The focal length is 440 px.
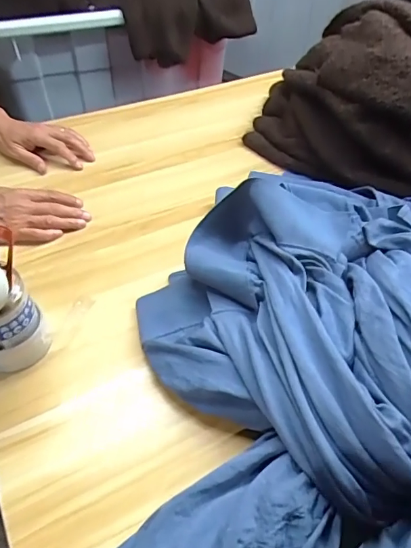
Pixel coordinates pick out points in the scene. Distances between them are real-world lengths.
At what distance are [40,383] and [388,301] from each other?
15.98 inches

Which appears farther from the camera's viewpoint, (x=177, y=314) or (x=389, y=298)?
(x=177, y=314)

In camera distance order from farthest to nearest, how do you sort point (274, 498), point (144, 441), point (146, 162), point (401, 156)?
1. point (146, 162)
2. point (401, 156)
3. point (144, 441)
4. point (274, 498)

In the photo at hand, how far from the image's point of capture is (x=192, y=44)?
1.141m

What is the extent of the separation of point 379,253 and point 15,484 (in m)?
0.472

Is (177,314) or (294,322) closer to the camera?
(294,322)

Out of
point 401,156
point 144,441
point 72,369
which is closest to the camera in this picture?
point 144,441

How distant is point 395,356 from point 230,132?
1.954ft

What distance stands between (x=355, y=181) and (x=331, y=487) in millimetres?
468

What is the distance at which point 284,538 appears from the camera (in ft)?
1.257

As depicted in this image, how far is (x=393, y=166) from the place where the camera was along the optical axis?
64.0cm

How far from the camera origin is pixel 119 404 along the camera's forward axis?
52.5 centimetres

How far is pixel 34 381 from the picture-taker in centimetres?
53.9

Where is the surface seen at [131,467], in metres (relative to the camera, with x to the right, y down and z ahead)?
(-0.079, 0.208, 0.479)

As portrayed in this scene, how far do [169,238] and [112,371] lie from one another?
0.229 meters

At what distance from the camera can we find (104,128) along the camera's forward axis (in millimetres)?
878

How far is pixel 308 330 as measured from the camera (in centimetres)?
45.5

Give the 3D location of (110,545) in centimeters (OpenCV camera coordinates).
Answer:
(-9.1, 26.3, 43.3)

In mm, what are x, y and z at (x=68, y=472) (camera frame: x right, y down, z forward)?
(-142, 209, 474)

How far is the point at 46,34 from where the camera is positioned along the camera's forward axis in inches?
40.47

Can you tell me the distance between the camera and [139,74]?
1183 millimetres

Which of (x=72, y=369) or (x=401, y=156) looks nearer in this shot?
(x=72, y=369)

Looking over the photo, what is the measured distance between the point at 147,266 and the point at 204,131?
0.349m
